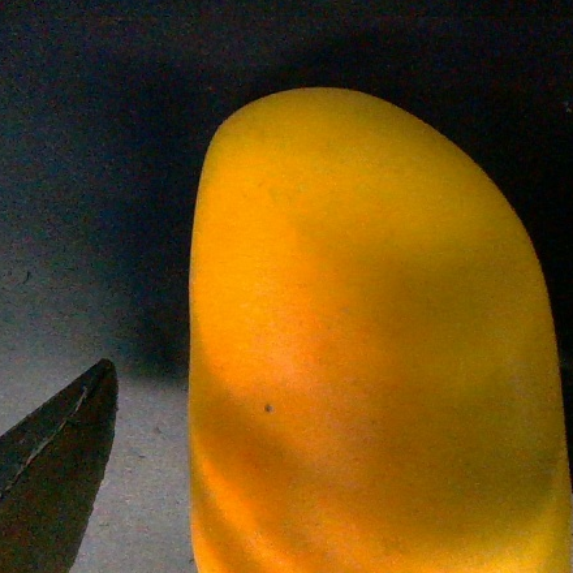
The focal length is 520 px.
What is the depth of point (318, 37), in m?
0.107
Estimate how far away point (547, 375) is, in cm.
7.6
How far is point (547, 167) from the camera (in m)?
0.111
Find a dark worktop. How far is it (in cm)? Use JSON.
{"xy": [1, 207], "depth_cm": 11.1}
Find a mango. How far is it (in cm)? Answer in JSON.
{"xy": [373, 274], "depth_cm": 6.9}
